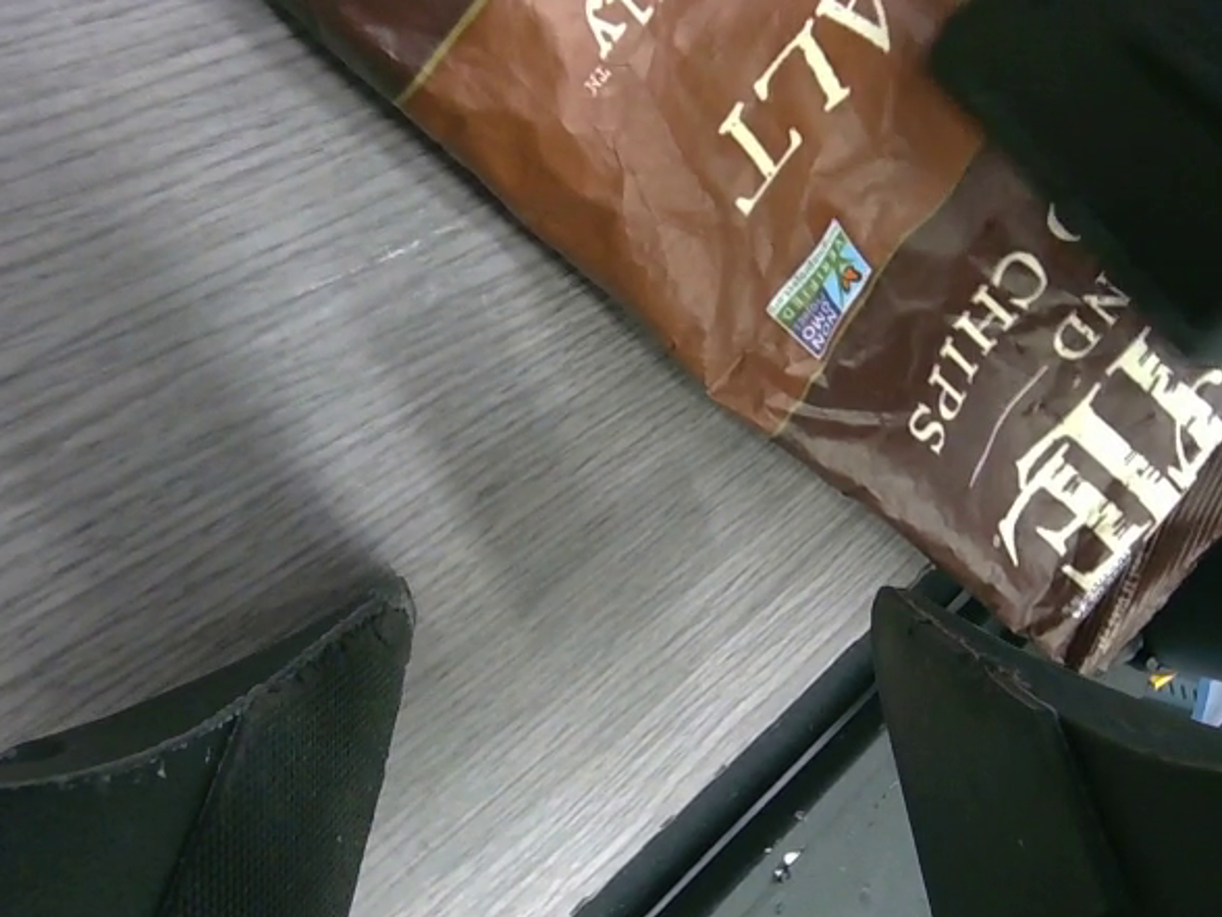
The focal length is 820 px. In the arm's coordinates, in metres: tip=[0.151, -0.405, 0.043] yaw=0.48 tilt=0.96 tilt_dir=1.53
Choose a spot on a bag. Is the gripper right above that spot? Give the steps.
Bag: pixel (759, 171)
Spot straight below the gripper: (571, 580)
Gap right in the picture ~ 0.022 m
Gap up in the picture ~ 0.079 m
Picture right, in the arm's axes = (cos(yaw), sin(yaw)) = (cos(0.48), sin(0.48)) = (0.887, 0.462)
Picture up, in the arm's axes = (-sin(yaw), cos(yaw)) = (-0.462, 0.887)
Move = gap right * picture right + gap up * picture up = 0.022 * (0.887, 0.462) + 0.079 * (-0.462, 0.887) = (-0.017, 0.080) m
New position = tip + move = (0.151, -0.405) + (-0.017, 0.080) = (0.134, -0.325) m
Length of the move = sqrt((-0.017)**2 + 0.080**2) = 0.082 m
Lined up (within 0.02 m)? 0.082 >= 0.02, so no
